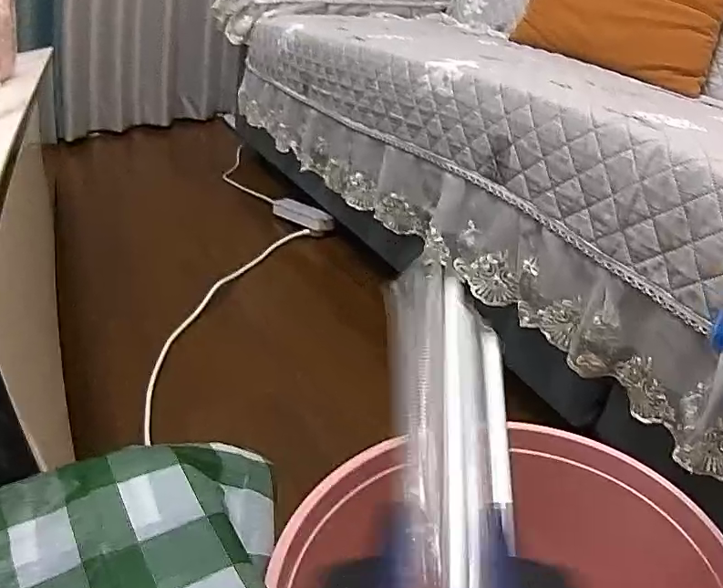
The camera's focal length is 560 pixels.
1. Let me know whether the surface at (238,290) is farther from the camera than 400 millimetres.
Yes.
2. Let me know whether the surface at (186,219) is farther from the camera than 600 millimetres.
Yes.
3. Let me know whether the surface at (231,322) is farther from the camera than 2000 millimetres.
No.
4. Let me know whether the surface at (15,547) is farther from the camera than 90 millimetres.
Yes.
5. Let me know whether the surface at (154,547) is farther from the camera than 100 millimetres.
Yes.
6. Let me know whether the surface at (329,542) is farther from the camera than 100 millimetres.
Yes.
